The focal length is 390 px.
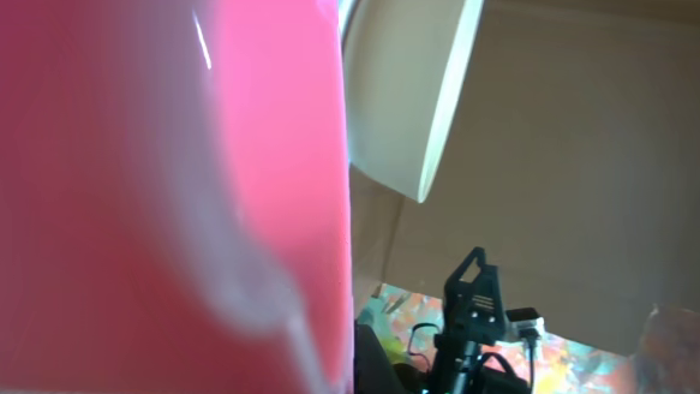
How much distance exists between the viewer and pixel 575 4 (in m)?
0.900

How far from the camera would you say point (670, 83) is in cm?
87.1

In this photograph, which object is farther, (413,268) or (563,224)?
(413,268)

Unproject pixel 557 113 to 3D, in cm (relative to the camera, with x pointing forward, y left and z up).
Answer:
(94.4, -50.3, 20.2)

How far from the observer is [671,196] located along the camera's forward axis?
89.9cm

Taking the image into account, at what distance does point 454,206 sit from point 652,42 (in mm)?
571

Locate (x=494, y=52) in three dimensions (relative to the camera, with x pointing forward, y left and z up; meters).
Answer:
(0.972, -0.358, 0.360)

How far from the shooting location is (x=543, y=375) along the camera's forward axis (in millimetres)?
2429

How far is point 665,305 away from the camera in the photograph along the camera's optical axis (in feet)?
3.063

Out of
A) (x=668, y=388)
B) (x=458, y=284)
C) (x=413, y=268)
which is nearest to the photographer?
(x=458, y=284)

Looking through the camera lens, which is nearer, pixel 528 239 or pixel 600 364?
pixel 528 239

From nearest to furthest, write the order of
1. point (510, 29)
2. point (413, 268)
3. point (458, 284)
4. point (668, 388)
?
1. point (458, 284)
2. point (510, 29)
3. point (413, 268)
4. point (668, 388)

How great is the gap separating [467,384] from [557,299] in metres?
0.618

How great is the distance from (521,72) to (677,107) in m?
0.344

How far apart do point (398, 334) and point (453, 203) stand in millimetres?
1781

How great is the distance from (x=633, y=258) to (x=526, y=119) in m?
0.427

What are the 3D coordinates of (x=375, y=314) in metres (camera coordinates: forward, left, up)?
(2.629, -0.169, -0.793)

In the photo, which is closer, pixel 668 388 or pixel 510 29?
pixel 510 29

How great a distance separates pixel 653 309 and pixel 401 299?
172.7 centimetres

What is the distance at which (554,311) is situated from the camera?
39.65 inches

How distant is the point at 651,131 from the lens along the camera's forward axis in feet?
2.932

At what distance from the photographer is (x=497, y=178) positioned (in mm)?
1003

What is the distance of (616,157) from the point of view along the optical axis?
921mm
